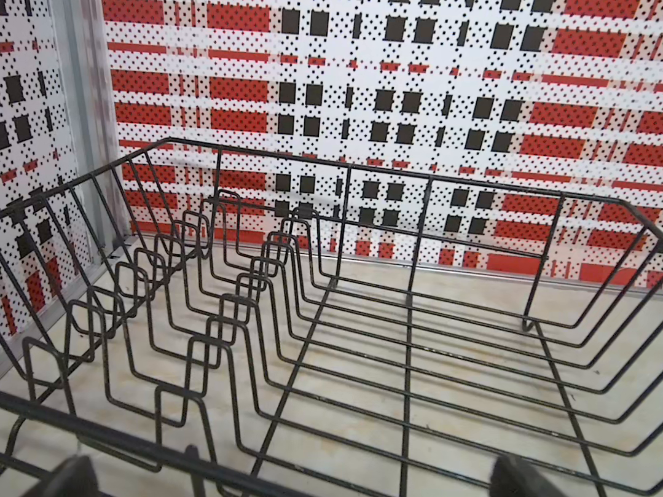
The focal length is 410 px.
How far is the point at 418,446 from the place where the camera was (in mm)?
286

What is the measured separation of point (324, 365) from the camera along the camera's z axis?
34.0 centimetres

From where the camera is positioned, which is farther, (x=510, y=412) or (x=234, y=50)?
(x=234, y=50)

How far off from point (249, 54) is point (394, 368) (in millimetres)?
339

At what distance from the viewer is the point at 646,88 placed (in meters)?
0.47

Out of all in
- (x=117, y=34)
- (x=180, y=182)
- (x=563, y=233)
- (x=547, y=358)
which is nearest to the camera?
(x=547, y=358)

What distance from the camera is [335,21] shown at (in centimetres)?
43.6

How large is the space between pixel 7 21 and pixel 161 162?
0.649ft

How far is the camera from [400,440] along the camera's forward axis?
289mm

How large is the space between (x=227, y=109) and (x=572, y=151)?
15.72 inches

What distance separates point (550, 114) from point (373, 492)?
419 mm

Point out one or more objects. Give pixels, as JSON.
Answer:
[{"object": "rack", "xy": [396, 178]}]

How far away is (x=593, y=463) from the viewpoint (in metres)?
0.29

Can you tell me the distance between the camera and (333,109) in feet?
1.57

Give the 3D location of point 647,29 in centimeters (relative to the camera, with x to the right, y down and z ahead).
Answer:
(31.1, -20.4, 44.3)

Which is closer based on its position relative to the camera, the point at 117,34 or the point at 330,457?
the point at 330,457

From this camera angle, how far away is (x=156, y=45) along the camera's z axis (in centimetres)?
44.0

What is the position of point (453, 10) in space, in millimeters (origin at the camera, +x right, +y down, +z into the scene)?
(122, -227, 433)
